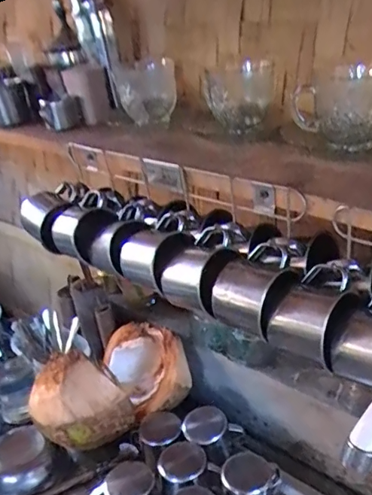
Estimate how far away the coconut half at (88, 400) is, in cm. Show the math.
Edges: (43, 364), (111, 442)
Physical size ≈ 14.8 cm
Size in pixels = √((111 − 43)² + (442 − 364)²) = 103 px
Focal length ≈ 470 px
Distance = focal length × physical size / size in pixels = 470 × 14.8 / 103 = 67.5 cm
